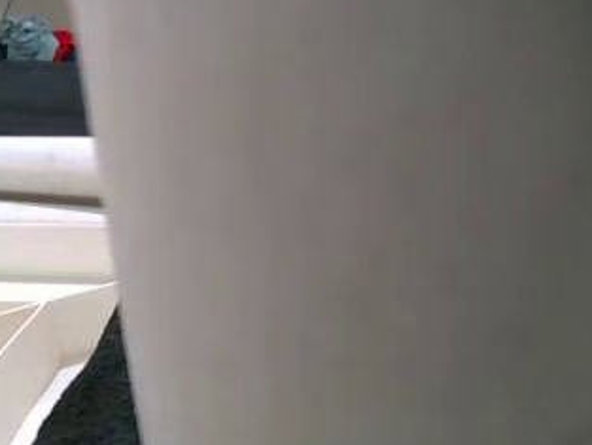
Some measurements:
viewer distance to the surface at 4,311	33.1 cm.
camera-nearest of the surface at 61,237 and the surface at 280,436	The surface at 280,436.
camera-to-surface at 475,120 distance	4.8 cm.
